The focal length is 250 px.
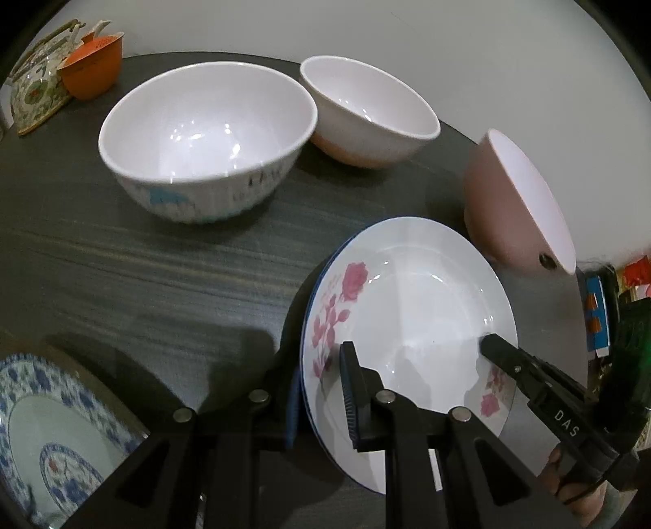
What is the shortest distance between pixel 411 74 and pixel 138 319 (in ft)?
1.30

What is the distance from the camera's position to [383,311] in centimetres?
13.7

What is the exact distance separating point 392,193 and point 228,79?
147 mm

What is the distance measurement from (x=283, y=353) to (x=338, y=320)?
3.2 cm

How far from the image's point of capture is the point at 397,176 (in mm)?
188

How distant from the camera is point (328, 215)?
15.3 cm

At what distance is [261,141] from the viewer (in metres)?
0.15

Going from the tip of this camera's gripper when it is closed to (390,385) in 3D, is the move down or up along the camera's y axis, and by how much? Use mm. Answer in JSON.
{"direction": "down", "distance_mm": 23}

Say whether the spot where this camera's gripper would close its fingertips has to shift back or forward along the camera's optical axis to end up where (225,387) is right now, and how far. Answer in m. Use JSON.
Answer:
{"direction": "back", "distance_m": 0.026}

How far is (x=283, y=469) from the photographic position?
0.10 metres

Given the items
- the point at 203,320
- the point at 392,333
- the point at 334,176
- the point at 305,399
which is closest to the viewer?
the point at 305,399

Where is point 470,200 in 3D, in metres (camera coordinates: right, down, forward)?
(0.115, -0.062, 0.162)

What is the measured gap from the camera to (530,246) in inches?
5.05

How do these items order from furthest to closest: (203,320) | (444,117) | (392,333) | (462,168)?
(444,117), (462,168), (392,333), (203,320)

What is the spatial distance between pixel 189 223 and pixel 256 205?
0.04 meters

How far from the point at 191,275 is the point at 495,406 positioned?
203 mm

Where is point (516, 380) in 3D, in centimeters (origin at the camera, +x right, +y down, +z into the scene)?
(12.2, 6.3, 11.2)

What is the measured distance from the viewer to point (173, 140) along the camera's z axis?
0.13 meters

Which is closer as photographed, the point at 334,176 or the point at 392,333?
the point at 392,333

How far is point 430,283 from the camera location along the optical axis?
0.15m

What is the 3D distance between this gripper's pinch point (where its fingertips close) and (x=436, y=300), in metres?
0.08

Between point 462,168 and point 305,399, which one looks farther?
point 462,168

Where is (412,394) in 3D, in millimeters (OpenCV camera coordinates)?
(52, 66, 127)

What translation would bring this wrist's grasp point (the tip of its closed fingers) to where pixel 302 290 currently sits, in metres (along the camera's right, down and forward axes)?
(-0.010, -0.029, 0.002)

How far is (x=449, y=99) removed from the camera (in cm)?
26.1

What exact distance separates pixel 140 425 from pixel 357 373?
4.27 inches
